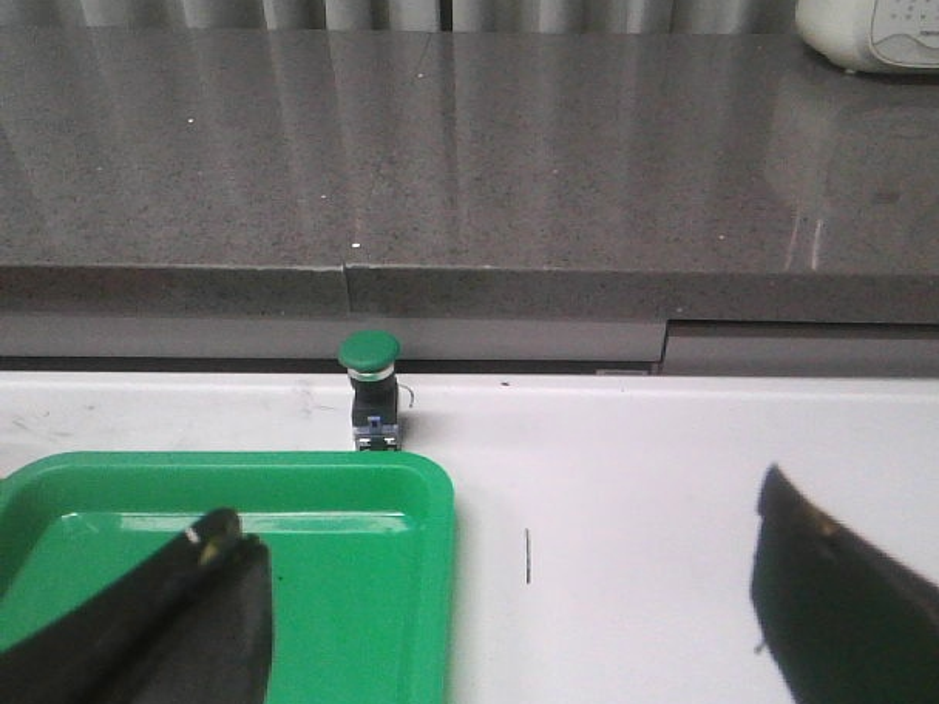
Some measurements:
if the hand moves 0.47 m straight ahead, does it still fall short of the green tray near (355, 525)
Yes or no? No.
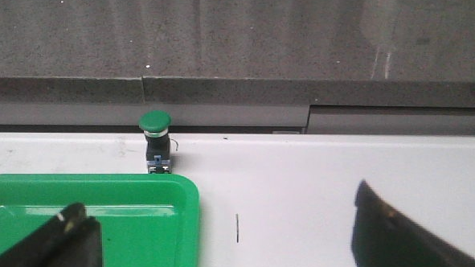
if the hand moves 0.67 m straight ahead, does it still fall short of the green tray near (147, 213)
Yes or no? No.
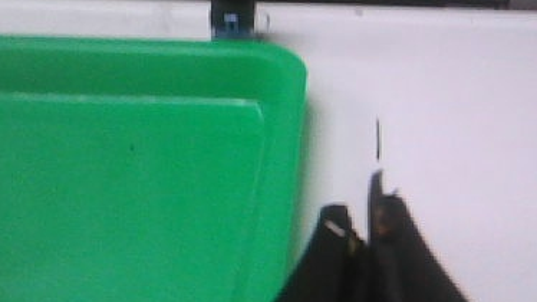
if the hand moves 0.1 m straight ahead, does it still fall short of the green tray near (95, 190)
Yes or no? Yes.
